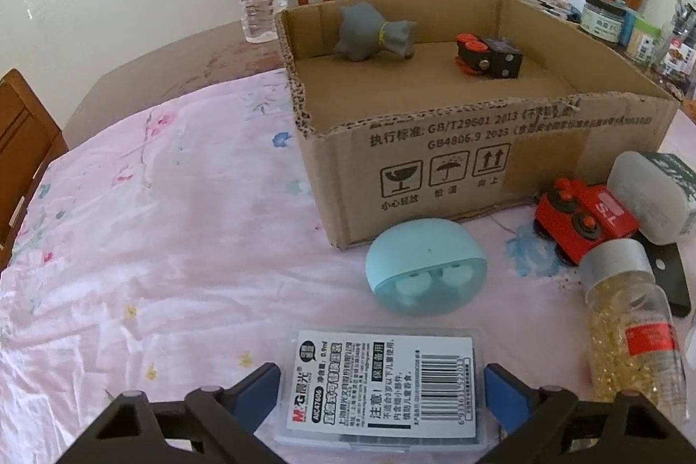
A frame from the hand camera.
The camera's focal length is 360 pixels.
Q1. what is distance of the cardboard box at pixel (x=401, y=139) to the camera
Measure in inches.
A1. 5.6

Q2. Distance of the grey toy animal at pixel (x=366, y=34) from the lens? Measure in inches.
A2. 10.6

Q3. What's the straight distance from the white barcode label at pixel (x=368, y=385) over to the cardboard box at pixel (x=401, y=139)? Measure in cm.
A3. 10.2

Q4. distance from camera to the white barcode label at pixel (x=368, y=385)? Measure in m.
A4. 0.145

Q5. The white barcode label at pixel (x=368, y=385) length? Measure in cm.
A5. 7.6

